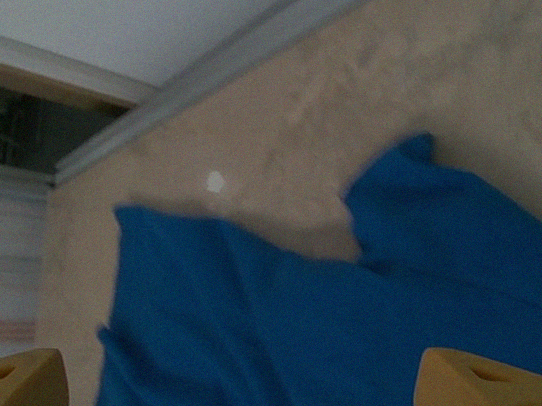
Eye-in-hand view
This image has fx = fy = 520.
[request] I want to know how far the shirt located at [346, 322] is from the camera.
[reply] 0.331 m or so.
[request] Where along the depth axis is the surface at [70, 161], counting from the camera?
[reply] It's roughly 0.805 m from the lens.
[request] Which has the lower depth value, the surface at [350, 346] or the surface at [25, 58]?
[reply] Looks like the surface at [350, 346].
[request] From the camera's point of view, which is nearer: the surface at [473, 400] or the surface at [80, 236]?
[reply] The surface at [473, 400] is nearer.
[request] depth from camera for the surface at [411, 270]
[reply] 0.303 m.
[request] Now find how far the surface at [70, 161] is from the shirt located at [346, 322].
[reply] Approximately 0.618 m.
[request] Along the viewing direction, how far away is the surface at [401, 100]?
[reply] Estimated at 0.337 m.
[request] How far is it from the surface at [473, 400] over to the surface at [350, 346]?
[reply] It comes to 0.258 m.
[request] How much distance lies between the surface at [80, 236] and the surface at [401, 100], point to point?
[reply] Around 0.521 m, point to point.
